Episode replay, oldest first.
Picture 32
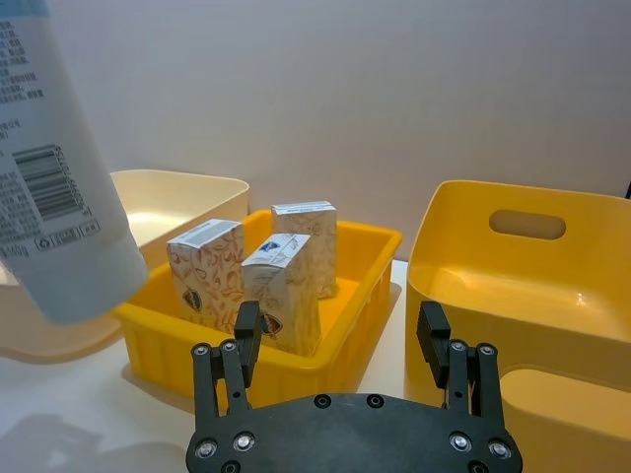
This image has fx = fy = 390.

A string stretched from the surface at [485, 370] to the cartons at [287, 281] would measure 6 inches.
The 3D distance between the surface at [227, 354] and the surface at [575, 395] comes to 12 inches.
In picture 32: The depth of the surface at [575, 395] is 12 inches.
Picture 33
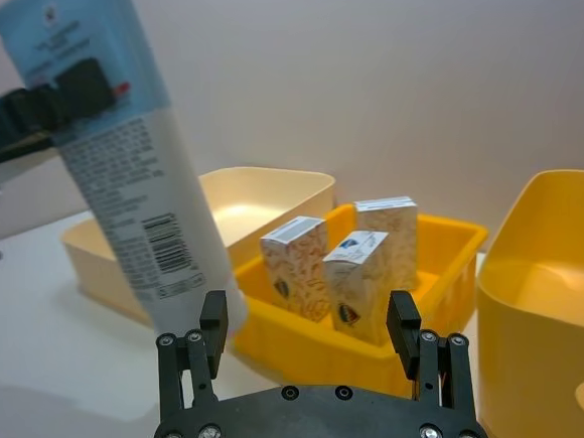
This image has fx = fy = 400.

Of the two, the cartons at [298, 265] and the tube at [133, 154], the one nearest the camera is the tube.
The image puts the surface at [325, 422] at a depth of 4 inches.
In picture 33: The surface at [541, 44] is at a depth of 16 inches.
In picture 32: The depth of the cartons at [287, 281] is 11 inches.
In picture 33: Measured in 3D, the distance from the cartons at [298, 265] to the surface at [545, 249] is 12 inches.
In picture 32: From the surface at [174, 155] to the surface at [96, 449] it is 18 inches.
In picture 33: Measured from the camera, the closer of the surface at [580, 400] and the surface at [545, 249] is the surface at [580, 400].
